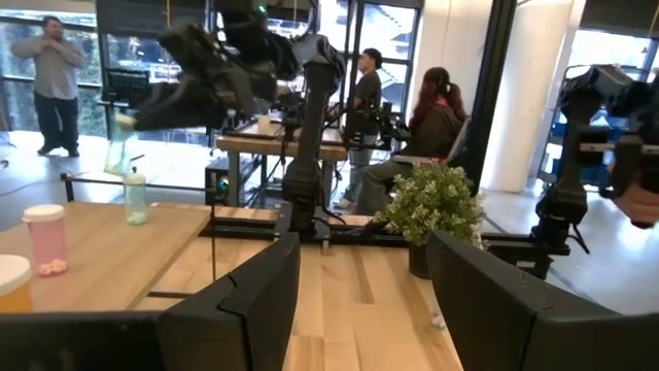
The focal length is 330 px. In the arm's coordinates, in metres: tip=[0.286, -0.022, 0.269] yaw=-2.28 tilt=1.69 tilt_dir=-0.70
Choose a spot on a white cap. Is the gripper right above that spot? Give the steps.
White cap: pixel (14, 264)
Spot straight below the gripper: below the picture
Gap right in the picture ~ -0.199 m
Gap up in the picture ~ 0.083 m
Picture right, in the arm's axes = (cos(yaw), sin(yaw)) = (cos(-2.28), sin(-2.28)) = (-0.651, -0.759)
Picture up, in the arm's axes = (-sin(yaw), cos(yaw)) = (0.759, -0.651)
Move = gap right * picture right + gap up * picture up = -0.199 * (-0.651, -0.759) + 0.083 * (0.759, -0.651) = (0.193, 0.097) m
New position = tip + move = (0.286, -0.022) + (0.193, 0.097) = (0.479, 0.075) m
Distance to move = sqrt(0.193**2 + 0.097**2) = 0.216 m
Lined up (within 0.02 m)? 0.216 >= 0.02, so no
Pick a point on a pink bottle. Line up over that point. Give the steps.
Pink bottle: pixel (44, 215)
Spot straight below the gripper: below the picture
Gap right in the picture ~ -0.258 m
Gap up in the picture ~ 0.173 m
Picture right, in the arm's axes = (cos(yaw), sin(yaw)) = (cos(-2.28), sin(-2.28)) = (-0.651, -0.759)
Picture up, in the arm's axes = (-sin(yaw), cos(yaw)) = (0.759, -0.651)
Move = gap right * picture right + gap up * picture up = -0.258 * (-0.651, -0.759) + 0.173 * (0.759, -0.651) = (0.299, 0.083) m
New position = tip + move = (0.286, -0.022) + (0.299, 0.083) = (0.585, 0.061) m
Distance to move = sqrt(0.299**2 + 0.083**2) = 0.310 m
Lined up already (within 0.02 m)? 0.310 >= 0.02, so no
